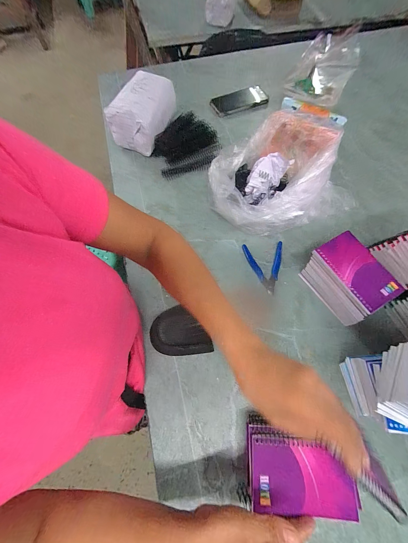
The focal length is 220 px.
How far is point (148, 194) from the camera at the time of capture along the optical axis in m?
0.580

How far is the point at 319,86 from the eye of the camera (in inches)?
28.27

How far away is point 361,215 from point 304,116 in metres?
0.263

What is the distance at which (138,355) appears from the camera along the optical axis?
0.393 meters

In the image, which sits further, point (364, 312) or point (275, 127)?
point (275, 127)

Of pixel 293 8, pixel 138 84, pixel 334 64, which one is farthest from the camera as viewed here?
pixel 293 8

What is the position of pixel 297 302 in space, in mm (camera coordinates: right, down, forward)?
(189, 62, 450)

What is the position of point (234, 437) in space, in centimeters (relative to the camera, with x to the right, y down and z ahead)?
(5.0, 27.1, 36.4)

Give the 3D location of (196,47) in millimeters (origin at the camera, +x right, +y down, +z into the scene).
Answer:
(-41, -1282, 1277)

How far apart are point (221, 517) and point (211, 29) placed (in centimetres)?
195.7

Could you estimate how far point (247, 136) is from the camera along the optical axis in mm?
570

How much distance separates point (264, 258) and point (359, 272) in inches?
6.84

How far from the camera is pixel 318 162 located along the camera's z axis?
46.7 centimetres

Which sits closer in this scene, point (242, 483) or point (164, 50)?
point (242, 483)

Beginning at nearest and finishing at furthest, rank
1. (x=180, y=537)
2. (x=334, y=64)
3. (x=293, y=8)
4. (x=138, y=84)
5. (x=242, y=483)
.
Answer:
(x=180, y=537)
(x=242, y=483)
(x=138, y=84)
(x=334, y=64)
(x=293, y=8)

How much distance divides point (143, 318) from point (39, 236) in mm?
285

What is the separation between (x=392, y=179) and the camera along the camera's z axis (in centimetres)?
58.2

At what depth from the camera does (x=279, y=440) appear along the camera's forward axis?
0.310 metres

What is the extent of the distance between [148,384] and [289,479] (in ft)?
0.814

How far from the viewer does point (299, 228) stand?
511 millimetres

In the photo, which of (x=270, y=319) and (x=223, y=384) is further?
(x=270, y=319)

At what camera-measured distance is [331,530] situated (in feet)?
1.062

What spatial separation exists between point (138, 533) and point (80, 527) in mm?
66
